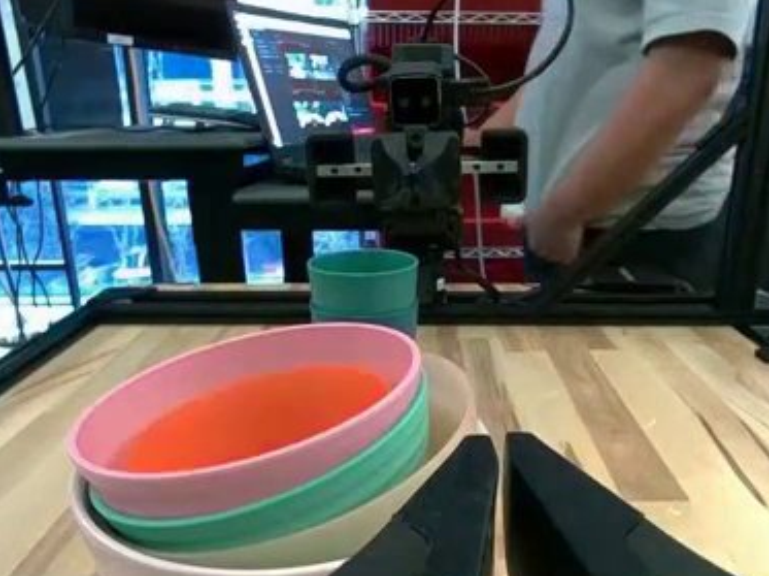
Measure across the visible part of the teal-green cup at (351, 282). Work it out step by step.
Real size: about 7.2 cm
Opposite edges: (310, 282), (417, 282)
Size in pixels = 417 - 310 = 107 px
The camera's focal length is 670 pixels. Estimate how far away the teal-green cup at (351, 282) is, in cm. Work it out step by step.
Distance = focal length * real size / size in pixels = 670 * 7.2 / 107 = 45.1 cm
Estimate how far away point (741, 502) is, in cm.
42.7
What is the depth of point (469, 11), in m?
1.753
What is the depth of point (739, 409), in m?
0.556
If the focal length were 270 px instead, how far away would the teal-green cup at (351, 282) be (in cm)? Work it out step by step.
Distance = focal length * real size / size in pixels = 270 * 7.2 / 107 = 18.2 cm
